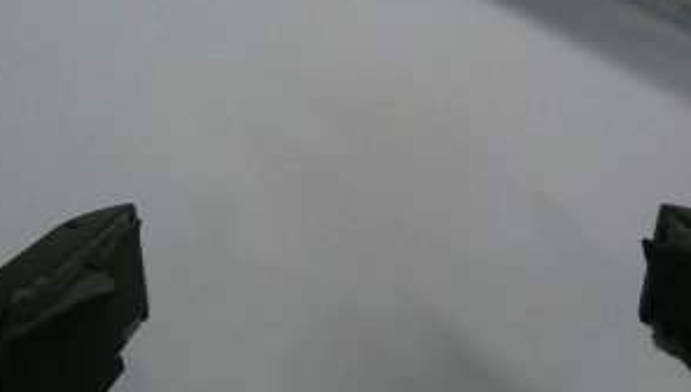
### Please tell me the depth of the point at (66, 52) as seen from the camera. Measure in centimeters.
19.3cm.

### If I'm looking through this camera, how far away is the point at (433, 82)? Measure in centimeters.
19.0cm.

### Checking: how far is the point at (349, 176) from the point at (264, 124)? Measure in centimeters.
3.6cm.

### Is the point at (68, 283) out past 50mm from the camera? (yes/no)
Yes.

